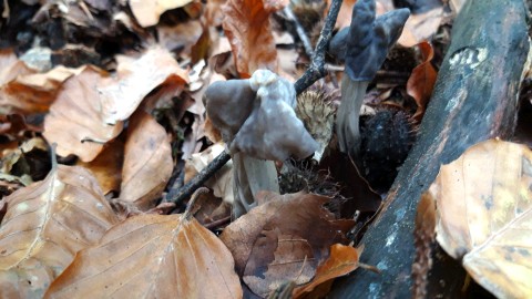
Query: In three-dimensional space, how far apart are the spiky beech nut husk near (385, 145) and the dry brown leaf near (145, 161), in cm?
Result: About 8.9cm.
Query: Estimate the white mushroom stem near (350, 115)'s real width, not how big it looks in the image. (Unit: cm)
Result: About 0.8cm.
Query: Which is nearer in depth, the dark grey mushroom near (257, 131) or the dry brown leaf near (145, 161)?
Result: The dark grey mushroom.
